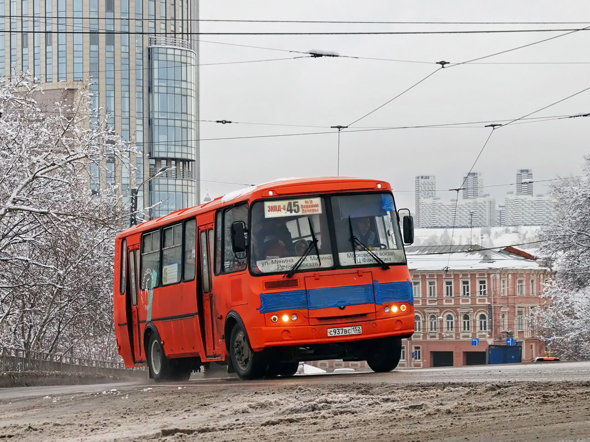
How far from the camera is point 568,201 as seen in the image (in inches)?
1789

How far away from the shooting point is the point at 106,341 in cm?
5615

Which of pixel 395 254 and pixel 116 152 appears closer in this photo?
pixel 395 254

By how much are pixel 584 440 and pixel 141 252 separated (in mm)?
14648

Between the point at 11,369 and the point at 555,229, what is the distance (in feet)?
80.6

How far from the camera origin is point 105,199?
44.9m

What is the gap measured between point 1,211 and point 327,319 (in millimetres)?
14248

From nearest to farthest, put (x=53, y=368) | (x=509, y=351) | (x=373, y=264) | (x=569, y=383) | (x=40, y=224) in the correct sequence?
(x=569, y=383) → (x=373, y=264) → (x=40, y=224) → (x=53, y=368) → (x=509, y=351)

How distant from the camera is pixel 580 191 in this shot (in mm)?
44501

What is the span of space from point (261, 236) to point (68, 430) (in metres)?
5.94

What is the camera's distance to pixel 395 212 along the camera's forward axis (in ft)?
52.5

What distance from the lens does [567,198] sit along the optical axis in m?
45.6

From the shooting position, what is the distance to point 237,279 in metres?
15.6

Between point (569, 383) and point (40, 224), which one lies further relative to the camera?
point (40, 224)

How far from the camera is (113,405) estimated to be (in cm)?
1253

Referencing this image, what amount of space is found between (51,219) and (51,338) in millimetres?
19407

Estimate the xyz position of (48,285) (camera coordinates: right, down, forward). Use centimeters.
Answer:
(-789, 208, 3448)

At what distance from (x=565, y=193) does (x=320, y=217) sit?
3243cm

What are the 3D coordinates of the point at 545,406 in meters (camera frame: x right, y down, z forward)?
(2.12, 1.57, 9.16)

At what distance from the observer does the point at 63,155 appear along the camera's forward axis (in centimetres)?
3006

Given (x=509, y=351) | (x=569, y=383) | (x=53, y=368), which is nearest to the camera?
(x=569, y=383)

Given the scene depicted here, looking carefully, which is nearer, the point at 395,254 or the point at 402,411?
the point at 402,411

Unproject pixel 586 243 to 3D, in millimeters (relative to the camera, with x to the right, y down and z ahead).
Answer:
(11886, 912, 44096)
